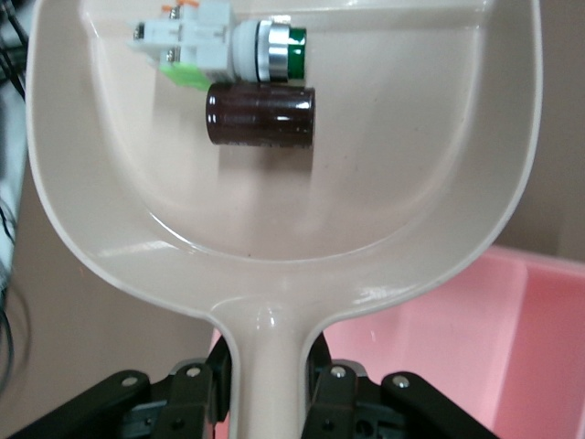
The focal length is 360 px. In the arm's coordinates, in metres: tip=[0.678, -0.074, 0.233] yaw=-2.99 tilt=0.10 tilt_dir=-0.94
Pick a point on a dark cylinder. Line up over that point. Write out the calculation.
Dark cylinder: at (260, 114)
Where the gripper would land: (273, 357)
Gap right in the picture ≈ -0.006 m
Gap up in the picture ≈ 0.118 m
Picture right, in the arm's axes = (cos(yaw), sin(yaw)) = (cos(-2.99), sin(-2.99)) = (-0.989, -0.151)
Picture up, in the arm's axes = (-sin(yaw), cos(yaw)) = (0.151, -0.989)
Move = gap right × picture right + gap up × picture up = -0.006 × (-0.989, -0.151) + 0.118 × (0.151, -0.989) = (0.024, -0.116) m
New position = tip + move = (0.678, -0.074) + (0.024, -0.116) = (0.702, -0.190) m
Distance to move = √(0.024² + (-0.116)²) = 0.118 m
Already lined up (within 0.02 m)? 0.118 ≥ 0.02, so no
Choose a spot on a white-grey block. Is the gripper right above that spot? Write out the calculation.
White-grey block: at (196, 46)
Where the gripper would land: (273, 357)
Gap right in the picture ≈ -0.035 m
Gap up in the picture ≈ 0.152 m
Picture right, in the arm's axes = (cos(yaw), sin(yaw)) = (cos(-2.99), sin(-2.99)) = (-0.989, -0.151)
Picture up, in the arm's axes = (-sin(yaw), cos(yaw)) = (0.151, -0.989)
Move = gap right × picture right + gap up × picture up = -0.035 × (-0.989, -0.151) + 0.152 × (0.151, -0.989) = (0.058, -0.145) m
New position = tip + move = (0.678, -0.074) + (0.058, -0.145) = (0.736, -0.219) m
Distance to move = √(0.058² + (-0.145)²) = 0.156 m
Lined up (within 0.02 m)? 0.156 ≥ 0.02, so no
